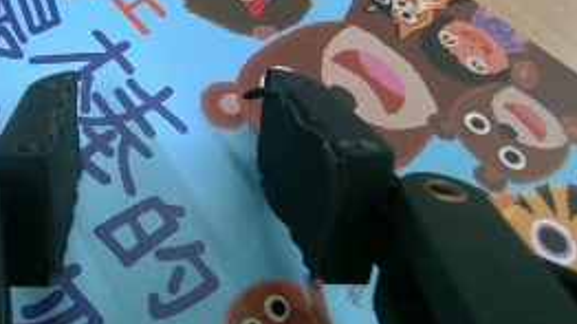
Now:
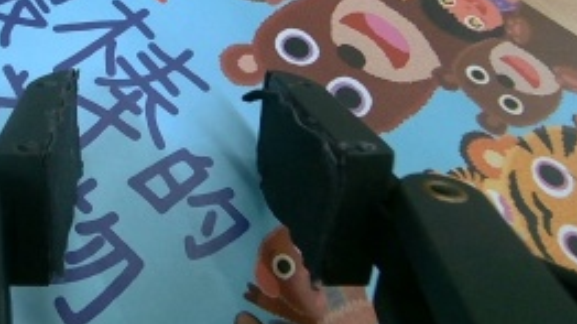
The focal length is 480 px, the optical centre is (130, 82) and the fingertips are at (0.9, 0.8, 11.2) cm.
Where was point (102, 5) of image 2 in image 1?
[81, 36]
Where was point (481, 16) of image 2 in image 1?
[485, 58]
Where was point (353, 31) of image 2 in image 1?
[345, 71]
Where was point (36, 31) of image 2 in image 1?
[11, 63]
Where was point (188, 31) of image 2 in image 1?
[169, 67]
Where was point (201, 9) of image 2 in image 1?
[185, 43]
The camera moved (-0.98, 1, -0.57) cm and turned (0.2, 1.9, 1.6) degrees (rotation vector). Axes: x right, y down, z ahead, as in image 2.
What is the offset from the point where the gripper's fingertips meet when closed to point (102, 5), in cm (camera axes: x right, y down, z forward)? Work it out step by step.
Match in image 1: (81, 36)
Lens distortion: small
Corrected for the turn = (81, 36) rotated by (-0.2, -1.9, -1.6) degrees = (64, 39)
Shift in x = 64 - 102 = -38 px
Pixels from centre = 64 - 130 = -66 px
Depth = (focal length * move right - pixels from centre * move ahead) / shift = (480 * (-0.98) - (-66) * (-0.57)) / (-38) = (-470.4 - 37.62) / (-38) = -508.02 / (-38) = 13.4 cm
Right of the camera = (x - centre x) * depth / focal length = (102 - 130) * 13.4 / 480 = -0.8 cm
Down from the camera = (y - centre y) * depth / focal length = (5 - 82) * 13.4 / 480 = -2.1 cm
Offset = (right, down, depth) - fingertips = (-0.8, -2.1, 13.4) - (0.9, 0.8, 11.2) = (-1.7, -2.9, 2.2) cm
Is that point where the fingertips would close? no
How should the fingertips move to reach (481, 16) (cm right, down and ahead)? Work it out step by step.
Match in image 1: (485, 58)
Lens distortion: small
Corrected for the turn = (485, 58) rotated by (-0.2, -1.9, -1.6) degrees = (460, 51)
Shift in y = 51 - 16 = 35 px
Pixels from centre = 51 - 82 = -31 px
Depth = (focal length * move down - pixels from centre * move ahead) / shift = (480 * 1 - (-31) * (-0.57)) / 35 = (480 - 17.67) / 35 = 462.33 / 35 = 13.2 cm
Right of the camera = (x - centre x) * depth / focal length = (481 - 130) * 13.2 / 480 = 9.7 cm
Down from the camera = (y - centre y) * depth / focal length = (16 - 82) * 13.2 / 480 = -1.8 cm
Offset = (right, down, depth) - fingertips = (9.7, -1.8, 13.2) - (0.9, 0.8, 11.2) = (8.8, -2.6, 2.0) cm
Is that point where the fingertips would close? no
